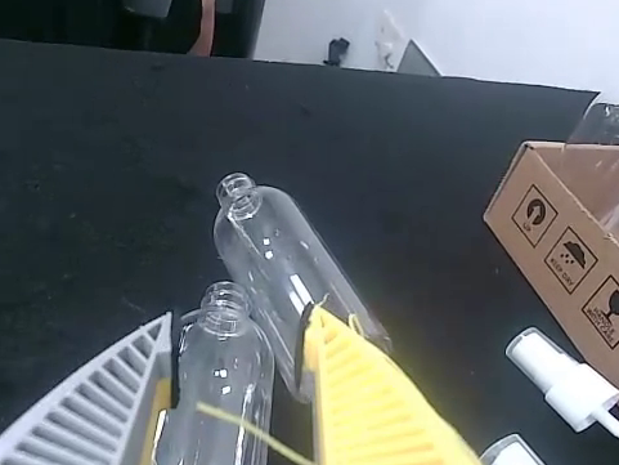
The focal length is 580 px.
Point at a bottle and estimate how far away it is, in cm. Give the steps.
Pixel: (272, 253)
Endpoints: (251, 297), (326, 251)
Apparent size = √((326 − 251)² + (297 − 251)²) = 88 px
Real size ≈ 3.6 cm
Depth = focal length × real size ÷ apparent size = 580 × 3.6 ÷ 88 = 23.7 cm
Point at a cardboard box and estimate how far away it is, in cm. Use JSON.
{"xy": [602, 282], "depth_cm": 25.8}
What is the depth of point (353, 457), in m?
0.093
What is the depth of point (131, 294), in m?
0.254
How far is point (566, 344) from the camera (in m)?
0.275
